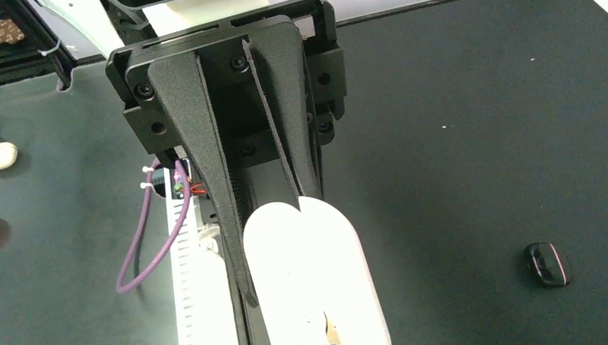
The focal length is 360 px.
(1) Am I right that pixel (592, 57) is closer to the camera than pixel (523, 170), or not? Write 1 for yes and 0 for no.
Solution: 0
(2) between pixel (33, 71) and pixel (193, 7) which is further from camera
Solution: pixel (33, 71)
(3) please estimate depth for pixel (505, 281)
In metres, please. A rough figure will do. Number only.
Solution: 0.44
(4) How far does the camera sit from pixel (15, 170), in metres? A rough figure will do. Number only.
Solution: 0.55
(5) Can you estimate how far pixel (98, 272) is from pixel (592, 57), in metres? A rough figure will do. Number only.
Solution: 0.85
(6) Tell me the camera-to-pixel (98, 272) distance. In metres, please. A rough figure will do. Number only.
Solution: 0.47
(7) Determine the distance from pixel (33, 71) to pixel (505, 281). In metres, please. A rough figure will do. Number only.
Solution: 0.86
